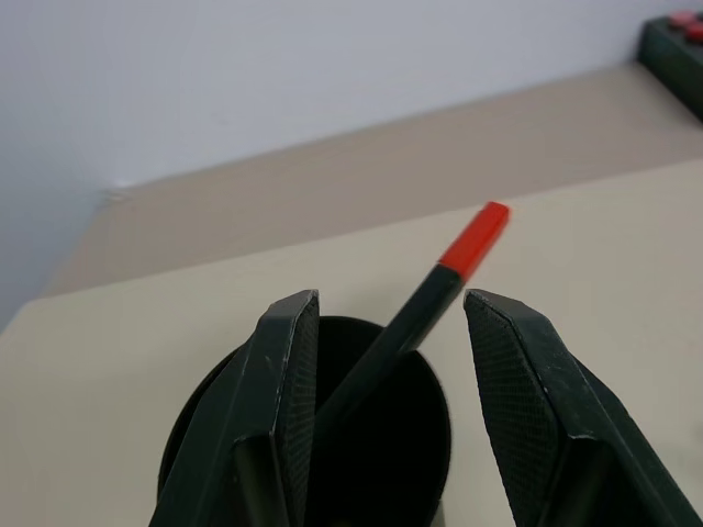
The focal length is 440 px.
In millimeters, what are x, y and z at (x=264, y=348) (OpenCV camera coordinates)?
(-14, 14, 71)

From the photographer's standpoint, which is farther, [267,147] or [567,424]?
[267,147]

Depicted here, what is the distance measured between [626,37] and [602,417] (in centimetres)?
54.6

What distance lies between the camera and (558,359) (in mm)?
68

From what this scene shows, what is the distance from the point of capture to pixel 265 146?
1.742 ft

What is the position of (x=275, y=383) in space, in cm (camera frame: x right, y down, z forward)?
(-1.1, 1.8, 6.4)

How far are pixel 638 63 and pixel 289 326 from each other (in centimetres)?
56.3

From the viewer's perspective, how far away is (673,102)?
0.401 meters

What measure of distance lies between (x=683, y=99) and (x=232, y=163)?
48.2 centimetres

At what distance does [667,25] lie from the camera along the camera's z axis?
1.393 ft

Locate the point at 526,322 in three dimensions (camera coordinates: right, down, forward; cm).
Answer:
(3.1, 1.0, 7.7)

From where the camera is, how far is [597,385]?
64mm

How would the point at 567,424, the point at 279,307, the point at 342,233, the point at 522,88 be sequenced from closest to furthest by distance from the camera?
the point at 567,424
the point at 279,307
the point at 342,233
the point at 522,88

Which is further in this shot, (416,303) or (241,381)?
(416,303)

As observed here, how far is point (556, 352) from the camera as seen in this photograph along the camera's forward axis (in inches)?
2.73

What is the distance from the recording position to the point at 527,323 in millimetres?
76

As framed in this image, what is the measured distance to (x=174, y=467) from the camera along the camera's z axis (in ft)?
0.190

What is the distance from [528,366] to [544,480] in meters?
0.017

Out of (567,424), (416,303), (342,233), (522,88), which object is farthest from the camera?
(522,88)

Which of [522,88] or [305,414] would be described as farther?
[522,88]

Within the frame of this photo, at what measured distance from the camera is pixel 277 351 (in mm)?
70

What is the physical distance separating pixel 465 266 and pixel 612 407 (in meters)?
0.084
